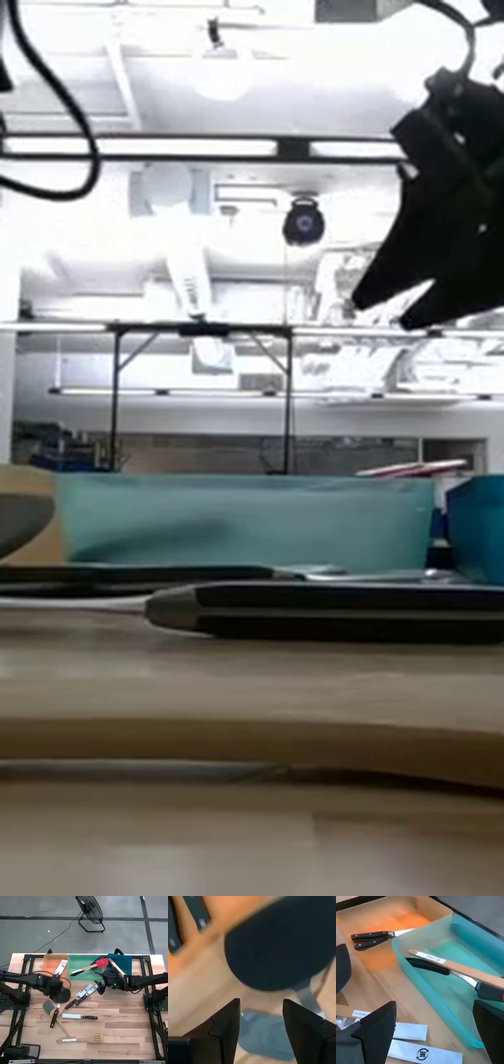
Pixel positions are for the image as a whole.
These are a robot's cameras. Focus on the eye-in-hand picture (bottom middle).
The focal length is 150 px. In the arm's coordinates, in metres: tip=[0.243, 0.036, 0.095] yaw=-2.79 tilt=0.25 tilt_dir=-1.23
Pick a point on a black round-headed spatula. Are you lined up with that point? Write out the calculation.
Black round-headed spatula: at (288, 940)
Where the gripper would land: (255, 989)
Error right in the picture ≈ 0.034 m
Error up in the picture ≈ 0.058 m
Picture right, in the arm's axes = (cos(yaw), sin(yaw)) = (cos(-2.79), sin(-2.79)) = (-0.939, -0.344)
Picture up, in the arm's axes = (-sin(yaw), cos(yaw)) = (0.344, -0.939)
Move = error right × picture right + error up × picture up = 0.034 × (-0.939, -0.344) + 0.058 × (0.344, -0.939) = (-0.012, -0.066) m
New position = tip + move = (0.243, 0.036) + (-0.012, -0.066) = (0.231, -0.030) m
Length of the move = √((-0.012)² + (-0.066)²) = 0.067 m
Lined up (within 0.02 m)? 0.067 ≥ 0.02, so no
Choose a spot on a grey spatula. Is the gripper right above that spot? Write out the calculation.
Grey spatula: at (267, 1031)
Where the gripper would land: (255, 989)
Error right in the picture ≈ 0.018 m
Error up in the picture ≈ -0.063 m
Picture right, in the arm's axes = (cos(yaw), sin(yaw)) = (cos(-2.79), sin(-2.79)) = (-0.939, -0.344)
Picture up, in the arm's axes = (-sin(yaw), cos(yaw)) = (0.344, -0.939)
Move = error right × picture right + error up × picture up = 0.018 × (-0.939, -0.344) + (-0.063) × (0.344, -0.939) = (-0.039, 0.053) m
New position = tip + move = (0.243, 0.036) + (-0.039, 0.053) = (0.204, 0.089) m
Length of the move = √((-0.039)² + 0.053²) = 0.066 m
Lined up (within 0.02 m)? 0.066 ≥ 0.02, so no
